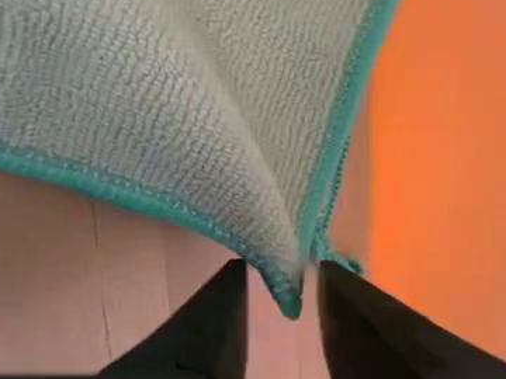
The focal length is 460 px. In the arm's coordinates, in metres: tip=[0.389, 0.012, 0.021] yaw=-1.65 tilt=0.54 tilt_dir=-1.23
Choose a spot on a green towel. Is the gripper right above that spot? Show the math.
Green towel: pixel (145, 80)
Where the gripper would land: (262, 272)
Gap right in the image ~ -0.026 m
Gap up in the image ~ 0.048 m
Image right, in the arm's axes = (cos(yaw), sin(yaw)) = (cos(-1.65), sin(-1.65)) = (-0.079, -0.997)
Image up, in the arm's axes = (-sin(yaw), cos(yaw)) = (0.997, -0.079)
Move = gap right * image right + gap up * image up = -0.026 * (-0.079, -0.997) + 0.048 * (0.997, -0.079) = (0.050, 0.022) m
Goal = tip + move = (0.389, 0.012) + (0.050, 0.022) = (0.439, 0.034) m
Distance to move = sqrt(0.050**2 + 0.022**2) = 0.055 m
Lined up (within 0.02 m)? 0.055 >= 0.02, so no
